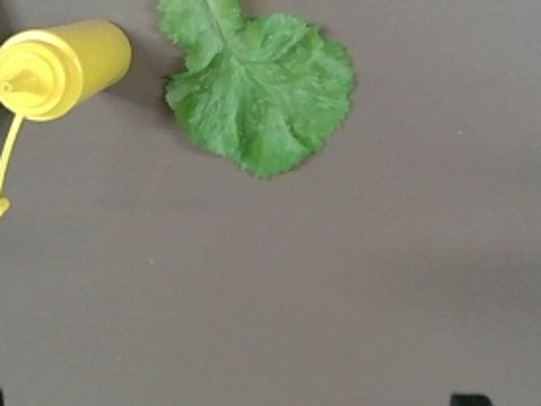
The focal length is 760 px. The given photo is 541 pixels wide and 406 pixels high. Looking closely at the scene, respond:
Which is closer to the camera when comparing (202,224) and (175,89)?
(175,89)

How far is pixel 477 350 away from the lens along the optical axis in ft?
1.904

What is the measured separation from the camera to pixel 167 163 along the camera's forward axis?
21.56 inches

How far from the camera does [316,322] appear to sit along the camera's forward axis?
0.579m

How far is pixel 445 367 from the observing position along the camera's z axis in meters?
0.586

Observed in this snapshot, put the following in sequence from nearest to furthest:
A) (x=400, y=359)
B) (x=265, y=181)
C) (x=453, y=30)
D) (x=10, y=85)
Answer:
(x=10, y=85) < (x=453, y=30) < (x=265, y=181) < (x=400, y=359)

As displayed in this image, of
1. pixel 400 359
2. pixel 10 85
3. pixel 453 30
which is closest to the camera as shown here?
pixel 10 85

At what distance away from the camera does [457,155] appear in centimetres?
53.7

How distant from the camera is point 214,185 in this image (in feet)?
1.808

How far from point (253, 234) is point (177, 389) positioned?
14.0 centimetres

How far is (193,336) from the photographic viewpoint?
1.926 feet

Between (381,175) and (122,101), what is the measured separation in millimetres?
191

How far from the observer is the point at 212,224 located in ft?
1.837

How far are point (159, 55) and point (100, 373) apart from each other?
251 millimetres

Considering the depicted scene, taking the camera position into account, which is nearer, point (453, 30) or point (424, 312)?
point (453, 30)

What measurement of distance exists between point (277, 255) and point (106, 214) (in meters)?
0.129

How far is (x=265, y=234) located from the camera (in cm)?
56.0

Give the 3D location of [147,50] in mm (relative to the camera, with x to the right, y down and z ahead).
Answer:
(-85, -107, 524)

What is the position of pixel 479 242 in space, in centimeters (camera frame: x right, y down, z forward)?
(15.2, 2.8, 55.5)

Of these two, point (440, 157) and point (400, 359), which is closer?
point (440, 157)

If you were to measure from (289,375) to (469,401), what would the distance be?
0.461 metres

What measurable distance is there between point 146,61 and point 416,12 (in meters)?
0.190

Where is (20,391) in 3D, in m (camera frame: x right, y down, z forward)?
(-0.194, 0.145, 0.608)
